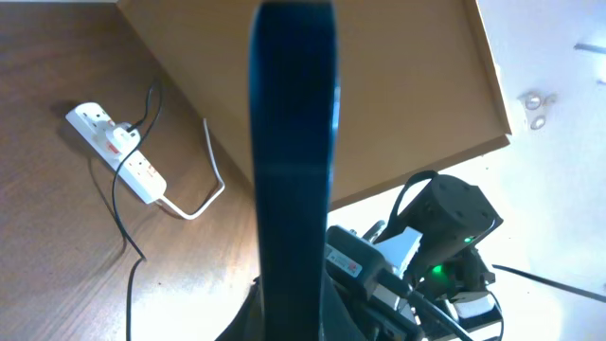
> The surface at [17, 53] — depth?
49.0 cm.
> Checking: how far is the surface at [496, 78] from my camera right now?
80.4 cm.
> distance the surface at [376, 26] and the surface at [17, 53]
72.9 cm.
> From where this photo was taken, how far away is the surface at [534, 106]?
223.3 cm.
